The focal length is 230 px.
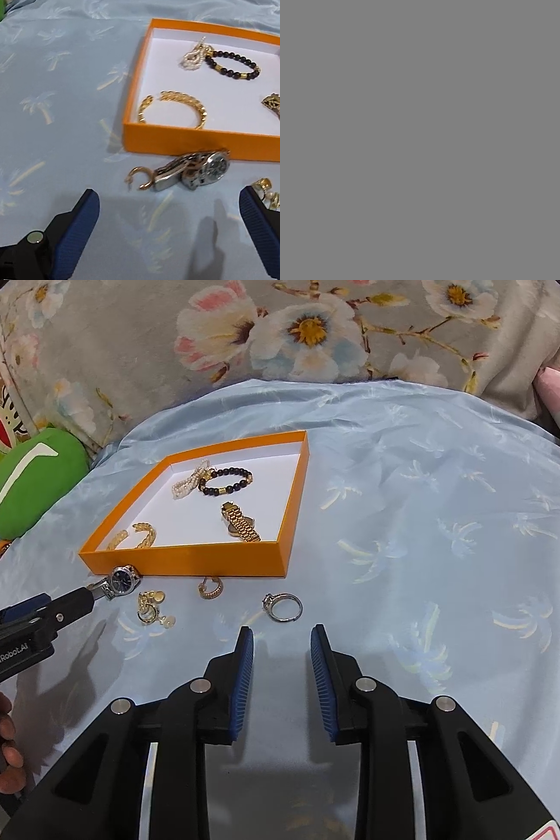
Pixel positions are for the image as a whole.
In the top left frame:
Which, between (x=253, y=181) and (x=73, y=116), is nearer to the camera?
(x=253, y=181)

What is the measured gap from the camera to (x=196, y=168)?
14.9cm

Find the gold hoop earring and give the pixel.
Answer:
(139,177)

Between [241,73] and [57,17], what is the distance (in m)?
0.333

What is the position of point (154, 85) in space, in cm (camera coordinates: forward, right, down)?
(22.8, 1.5, -5.5)

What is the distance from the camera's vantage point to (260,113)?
0.666 ft

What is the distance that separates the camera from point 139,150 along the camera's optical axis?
172mm

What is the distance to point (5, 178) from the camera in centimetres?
15.7

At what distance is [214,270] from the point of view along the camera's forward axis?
0.379 feet

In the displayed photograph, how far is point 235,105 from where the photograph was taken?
0.690 feet

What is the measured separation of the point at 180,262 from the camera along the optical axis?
0.120 meters

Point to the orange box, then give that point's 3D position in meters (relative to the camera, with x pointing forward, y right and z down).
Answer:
(235, 147), at (0.157, 0.070, 0.006)

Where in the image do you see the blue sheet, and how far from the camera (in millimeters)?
(20, 110), 209 millimeters

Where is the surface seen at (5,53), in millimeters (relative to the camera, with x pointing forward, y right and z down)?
(294, -216, -130)

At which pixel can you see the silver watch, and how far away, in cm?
(198, 172), 14.8 cm

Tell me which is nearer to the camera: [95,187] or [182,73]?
[95,187]

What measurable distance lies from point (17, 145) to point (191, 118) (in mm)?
155

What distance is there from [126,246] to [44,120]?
5.33 inches

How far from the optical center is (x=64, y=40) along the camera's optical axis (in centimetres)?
30.6

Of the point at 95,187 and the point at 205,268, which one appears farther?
the point at 95,187

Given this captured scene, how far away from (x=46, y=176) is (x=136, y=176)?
0.068 meters
